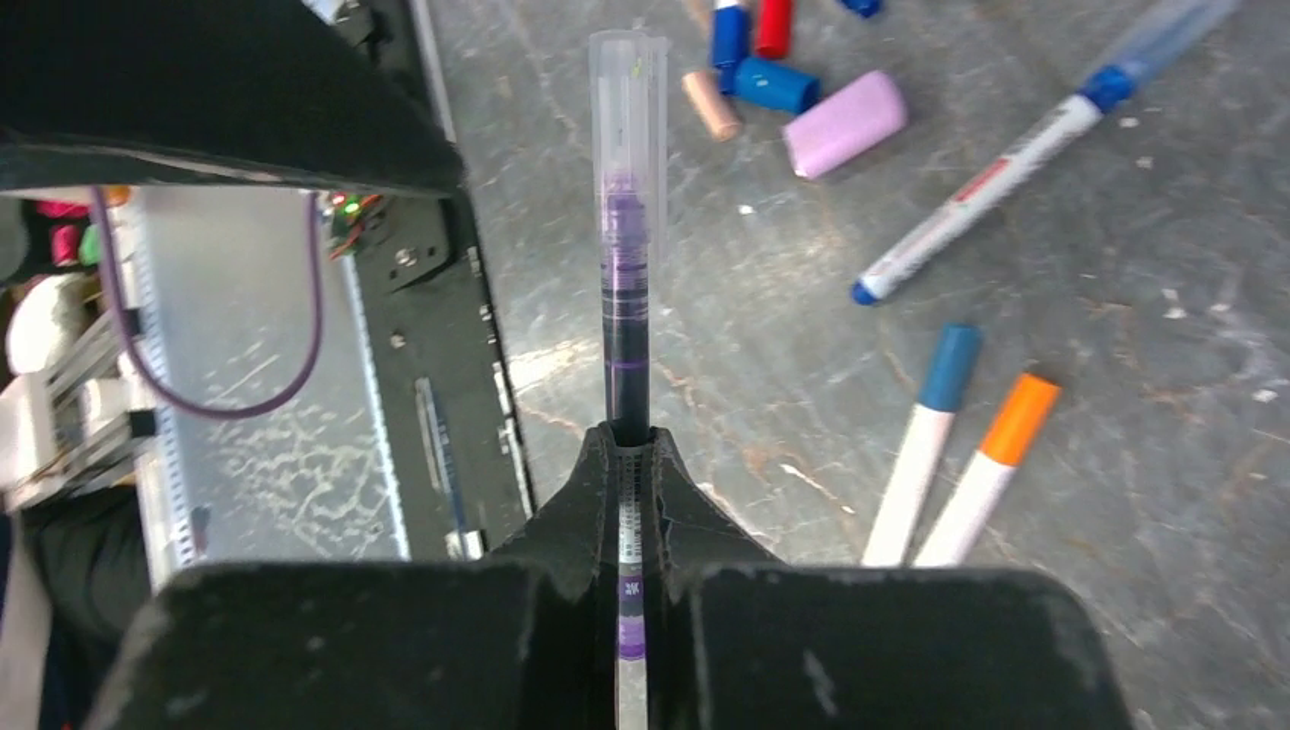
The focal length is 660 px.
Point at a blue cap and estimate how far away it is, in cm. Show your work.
Location: (960, 335)
Edges: (936, 410), (965, 325)
Span in the image = √((965 − 936)² + (410 − 325)²) = 90 px
Real span ≈ 3.1 cm
Depth = focal length × real span ÷ span in the image = 660 × 3.1 ÷ 90 = 22.7 cm
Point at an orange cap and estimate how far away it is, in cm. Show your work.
Location: (1032, 396)
Edges: (996, 462), (1042, 379)
Span in the image = √((1042 − 996)² + (462 − 379)²) = 95 px
Real span ≈ 3.1 cm
Depth = focal length × real span ÷ span in the image = 660 × 3.1 ÷ 95 = 21.5 cm
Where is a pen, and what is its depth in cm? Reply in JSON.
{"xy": [1089, 102], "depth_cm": 19.9}
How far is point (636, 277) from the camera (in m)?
0.133
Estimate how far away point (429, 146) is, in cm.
14.3
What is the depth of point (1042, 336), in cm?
21.8
